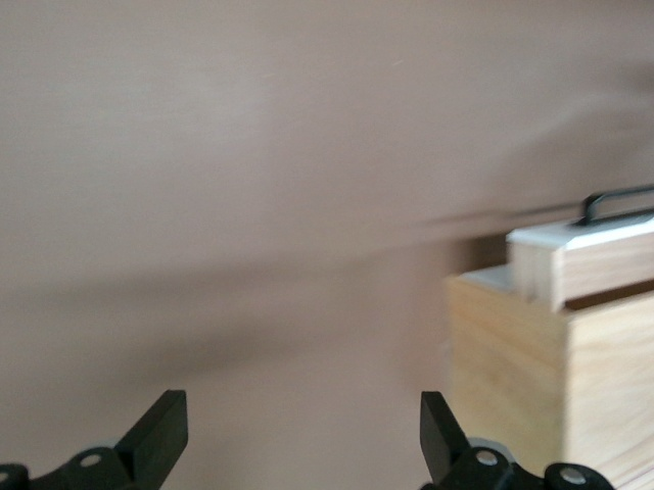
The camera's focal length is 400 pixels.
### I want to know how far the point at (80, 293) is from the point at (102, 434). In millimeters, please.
About 161 mm.

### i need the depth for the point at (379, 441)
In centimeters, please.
The depth is 56.1 cm.

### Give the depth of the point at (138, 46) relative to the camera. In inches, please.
About 15.2 in.

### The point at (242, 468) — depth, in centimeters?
Depth: 49.6 cm.

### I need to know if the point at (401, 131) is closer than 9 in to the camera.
No.

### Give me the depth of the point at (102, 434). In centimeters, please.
Depth: 43.2 cm.

